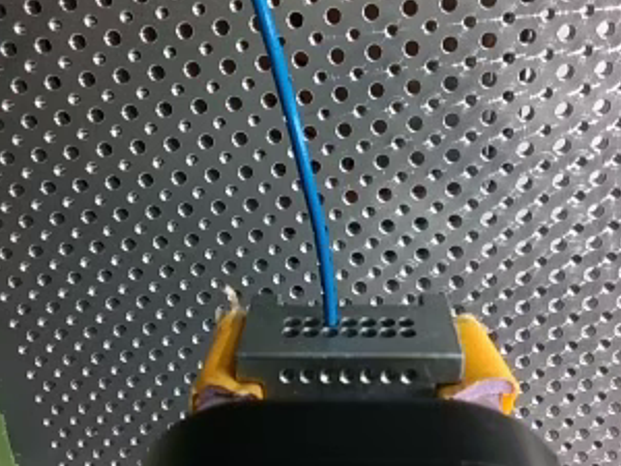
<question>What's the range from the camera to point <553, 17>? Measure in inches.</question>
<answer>roughly 12.6 inches</answer>
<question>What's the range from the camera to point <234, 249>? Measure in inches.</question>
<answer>roughly 15.3 inches</answer>
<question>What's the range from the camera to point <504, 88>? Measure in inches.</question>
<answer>roughly 13.2 inches</answer>
